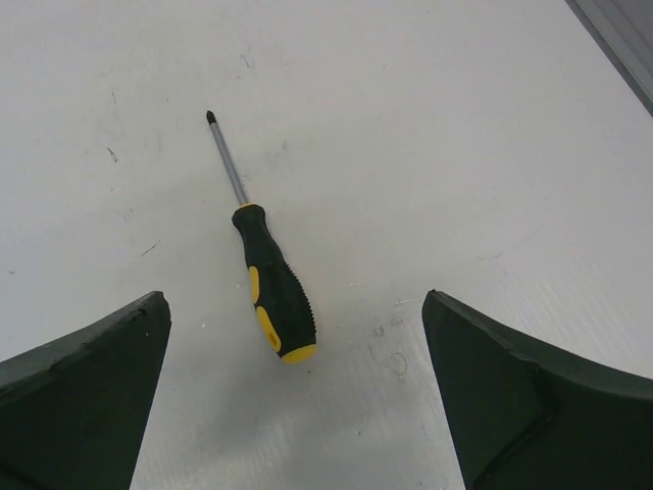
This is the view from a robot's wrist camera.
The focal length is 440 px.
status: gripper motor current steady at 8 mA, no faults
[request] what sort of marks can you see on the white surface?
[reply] small dark scratches and scuffs
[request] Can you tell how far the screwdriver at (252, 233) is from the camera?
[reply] 227 mm.
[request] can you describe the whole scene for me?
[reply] a screwdriver with a dark handle and yellow accents is lying on a scuffed white surface. two dark gripper fingers come in from the bottom corners, open on either side of its handle. there's a grey strip in the top right corner, and the rest of the surface is clear.
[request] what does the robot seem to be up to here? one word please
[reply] grasping
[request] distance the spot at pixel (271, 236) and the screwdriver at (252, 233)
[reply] 12 mm.
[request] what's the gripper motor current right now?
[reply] 8 mA
